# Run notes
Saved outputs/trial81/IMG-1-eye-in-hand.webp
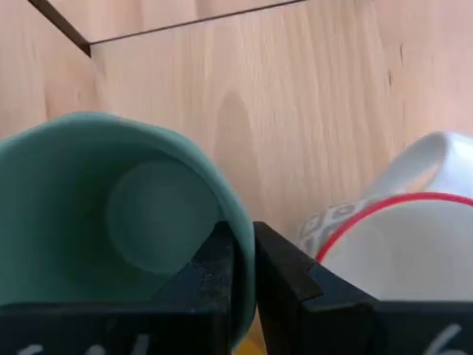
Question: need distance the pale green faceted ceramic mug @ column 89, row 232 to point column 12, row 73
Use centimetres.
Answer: roughly 21 cm

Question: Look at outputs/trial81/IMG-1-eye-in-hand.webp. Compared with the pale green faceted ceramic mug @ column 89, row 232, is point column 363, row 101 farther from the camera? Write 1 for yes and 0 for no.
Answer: 1

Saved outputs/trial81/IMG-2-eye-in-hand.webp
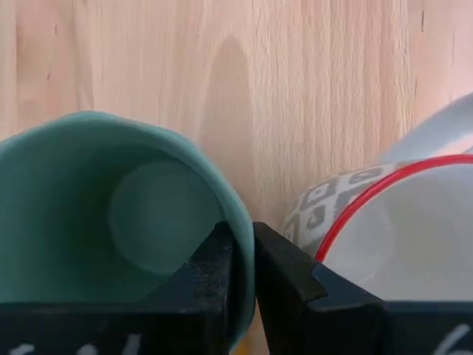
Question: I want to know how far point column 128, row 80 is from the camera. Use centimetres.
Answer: roughly 19 cm

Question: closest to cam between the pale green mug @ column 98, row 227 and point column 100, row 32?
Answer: the pale green mug @ column 98, row 227

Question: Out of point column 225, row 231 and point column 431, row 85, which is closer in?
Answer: point column 225, row 231

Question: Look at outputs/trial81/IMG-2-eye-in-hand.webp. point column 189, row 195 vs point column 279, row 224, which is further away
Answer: point column 279, row 224

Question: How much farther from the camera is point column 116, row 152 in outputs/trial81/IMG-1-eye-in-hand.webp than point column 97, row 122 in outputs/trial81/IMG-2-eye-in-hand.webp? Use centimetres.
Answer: 4 cm

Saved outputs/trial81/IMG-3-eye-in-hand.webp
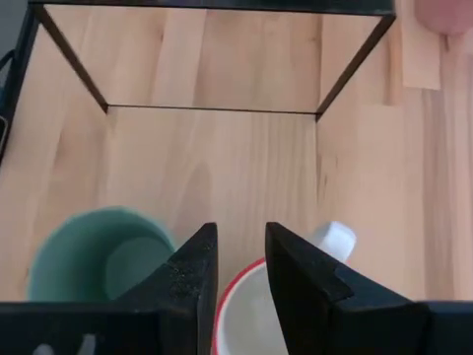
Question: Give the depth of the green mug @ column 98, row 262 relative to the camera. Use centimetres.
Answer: roughly 24 cm

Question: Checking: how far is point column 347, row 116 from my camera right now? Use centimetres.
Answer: roughly 36 cm

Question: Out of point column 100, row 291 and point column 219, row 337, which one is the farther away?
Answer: point column 100, row 291

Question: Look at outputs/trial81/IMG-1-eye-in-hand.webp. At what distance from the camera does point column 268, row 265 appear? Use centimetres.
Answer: roughly 8 cm

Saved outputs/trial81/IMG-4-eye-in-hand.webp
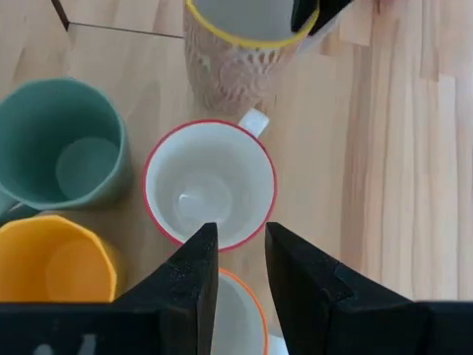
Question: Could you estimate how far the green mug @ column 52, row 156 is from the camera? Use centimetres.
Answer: roughly 27 cm

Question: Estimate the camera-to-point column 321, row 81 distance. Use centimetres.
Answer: roughly 40 cm

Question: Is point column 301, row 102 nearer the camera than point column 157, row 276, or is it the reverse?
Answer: point column 157, row 276

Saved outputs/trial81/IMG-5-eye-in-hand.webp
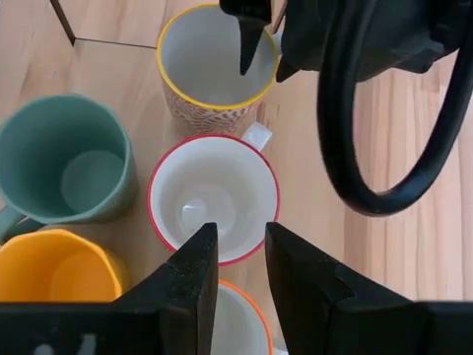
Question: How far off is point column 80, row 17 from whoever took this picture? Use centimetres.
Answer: roughly 38 cm

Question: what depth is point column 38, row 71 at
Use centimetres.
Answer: roughly 35 cm

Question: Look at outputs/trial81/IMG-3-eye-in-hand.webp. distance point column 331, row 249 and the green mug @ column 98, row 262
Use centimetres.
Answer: roughly 17 cm

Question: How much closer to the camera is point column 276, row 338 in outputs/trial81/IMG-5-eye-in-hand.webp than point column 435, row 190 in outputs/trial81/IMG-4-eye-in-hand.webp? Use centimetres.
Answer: 7 cm

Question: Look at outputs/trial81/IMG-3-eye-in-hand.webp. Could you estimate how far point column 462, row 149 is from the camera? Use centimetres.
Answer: roughly 36 cm

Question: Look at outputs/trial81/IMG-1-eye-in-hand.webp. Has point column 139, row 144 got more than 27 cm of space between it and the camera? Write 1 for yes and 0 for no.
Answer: 0

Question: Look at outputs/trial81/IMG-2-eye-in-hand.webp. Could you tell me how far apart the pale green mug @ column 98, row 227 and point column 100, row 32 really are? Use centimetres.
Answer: roughly 12 cm

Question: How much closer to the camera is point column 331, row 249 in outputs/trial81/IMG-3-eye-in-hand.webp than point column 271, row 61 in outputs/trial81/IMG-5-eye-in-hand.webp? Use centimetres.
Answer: 5 cm

